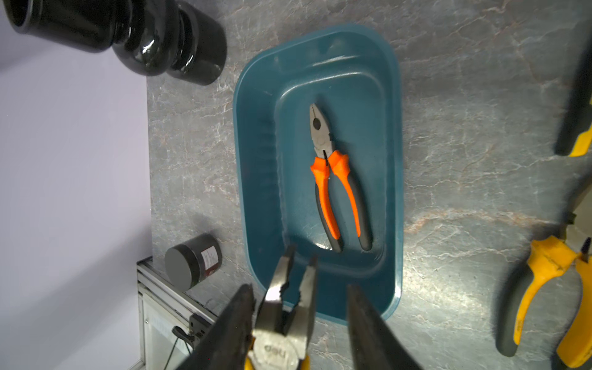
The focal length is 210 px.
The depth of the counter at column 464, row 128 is 18.7 centimetres.
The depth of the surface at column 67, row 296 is 42.3 centimetres.
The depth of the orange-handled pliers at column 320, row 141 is 23.4 centimetres.
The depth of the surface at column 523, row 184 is 17.3 centimetres.
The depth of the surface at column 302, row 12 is 24.3 centimetres.
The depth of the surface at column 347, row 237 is 24.9 centimetres.
